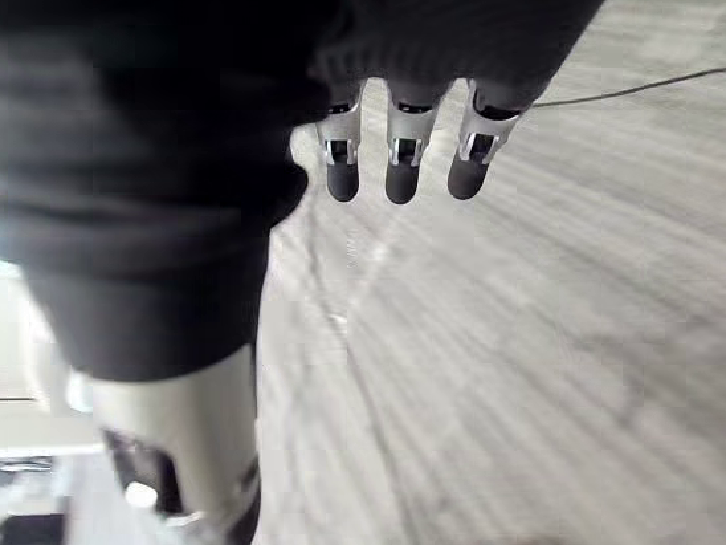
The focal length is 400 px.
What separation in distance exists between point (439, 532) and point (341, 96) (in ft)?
2.715

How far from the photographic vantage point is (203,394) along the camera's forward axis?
0.241 ft

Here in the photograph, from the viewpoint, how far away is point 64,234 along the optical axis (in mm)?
51

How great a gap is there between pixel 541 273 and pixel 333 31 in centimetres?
66.4

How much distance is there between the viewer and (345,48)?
0.223 ft

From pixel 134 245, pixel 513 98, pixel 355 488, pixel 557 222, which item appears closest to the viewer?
pixel 134 245

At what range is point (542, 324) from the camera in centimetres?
64.9

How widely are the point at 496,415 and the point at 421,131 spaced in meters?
0.640

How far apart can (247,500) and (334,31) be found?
4.43 inches

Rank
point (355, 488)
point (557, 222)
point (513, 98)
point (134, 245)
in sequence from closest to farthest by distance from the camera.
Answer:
point (134, 245)
point (513, 98)
point (557, 222)
point (355, 488)

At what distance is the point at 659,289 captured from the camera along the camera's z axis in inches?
21.31

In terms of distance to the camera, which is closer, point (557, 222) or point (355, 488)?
point (557, 222)

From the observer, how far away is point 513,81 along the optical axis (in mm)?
87

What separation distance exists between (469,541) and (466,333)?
35.4 centimetres

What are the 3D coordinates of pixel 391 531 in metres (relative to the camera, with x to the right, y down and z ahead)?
(0.058, 0.530, 0.821)

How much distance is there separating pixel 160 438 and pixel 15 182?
57mm

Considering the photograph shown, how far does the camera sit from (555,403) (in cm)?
61.9

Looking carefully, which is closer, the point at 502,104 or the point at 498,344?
the point at 502,104

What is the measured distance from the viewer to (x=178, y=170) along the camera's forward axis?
0.050m

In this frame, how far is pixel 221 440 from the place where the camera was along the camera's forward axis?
0.089 m

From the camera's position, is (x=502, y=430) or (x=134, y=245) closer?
(x=134, y=245)

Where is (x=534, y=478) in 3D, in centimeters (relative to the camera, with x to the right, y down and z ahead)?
(26.1, 31.4, 62.7)

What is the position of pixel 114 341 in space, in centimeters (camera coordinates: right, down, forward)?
(-4.0, 1.1, 6.2)
